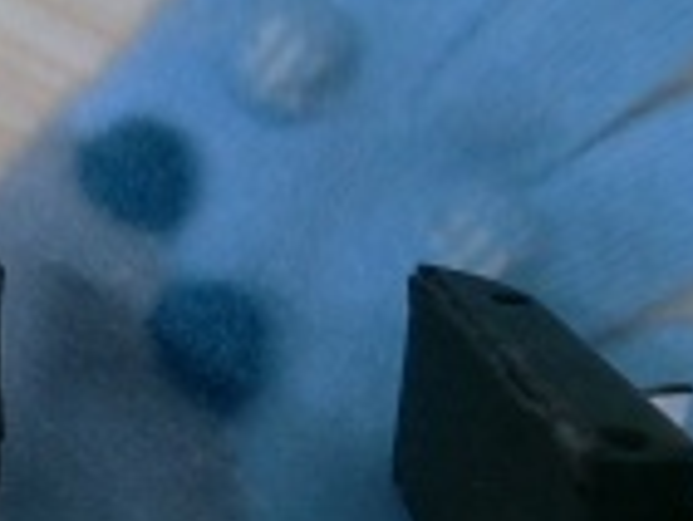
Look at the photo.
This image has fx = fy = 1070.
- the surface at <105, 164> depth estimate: 114 millimeters
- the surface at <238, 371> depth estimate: 99 millimeters
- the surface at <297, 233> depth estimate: 100 millimeters
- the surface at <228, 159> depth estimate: 103 millimeters
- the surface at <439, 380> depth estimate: 91 millimeters
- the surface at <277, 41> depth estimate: 115 millimeters
